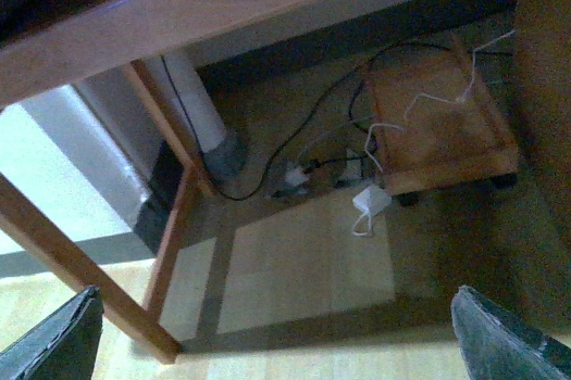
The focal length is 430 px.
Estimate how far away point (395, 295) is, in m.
0.811
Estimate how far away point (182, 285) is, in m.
1.027
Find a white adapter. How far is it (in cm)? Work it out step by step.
Location: (373, 199)
Endpoints: (353, 233), (379, 188)
Apparent size = √((379 - 353)² + (233 - 188)²) = 52 px
Real size ≈ 11.4 cm
Depth = focal length · real size / apparent size = 430 · 11.4 / 52 = 94.3 cm
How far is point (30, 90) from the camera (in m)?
0.428
